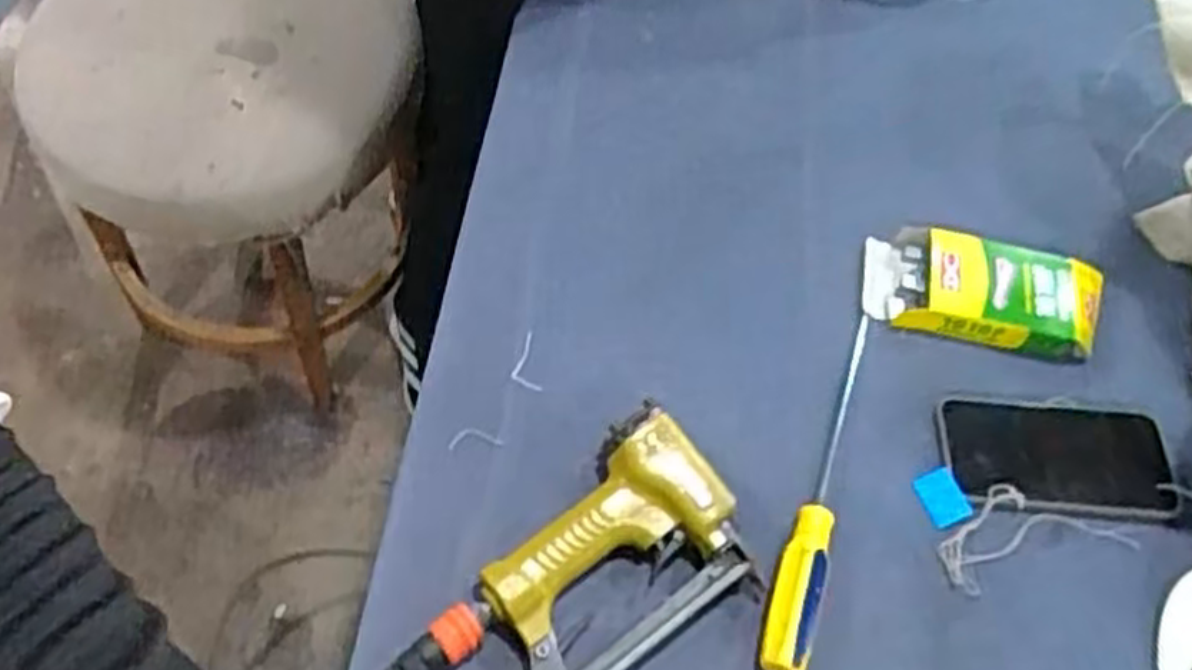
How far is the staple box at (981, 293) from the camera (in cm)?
82.3
